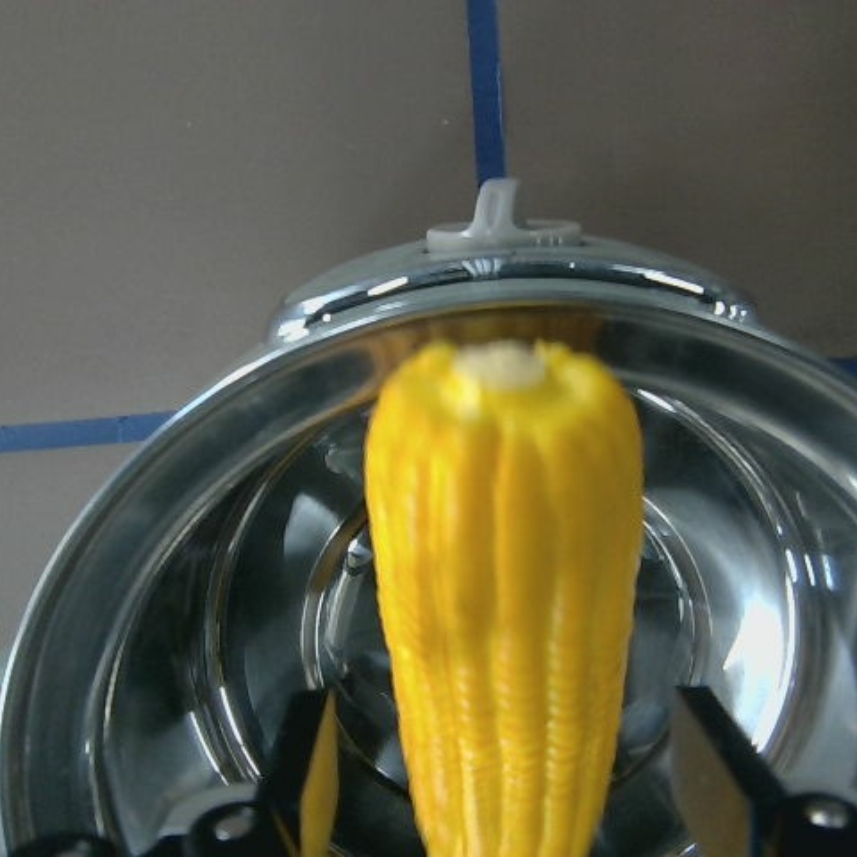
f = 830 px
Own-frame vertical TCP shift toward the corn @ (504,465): Up.
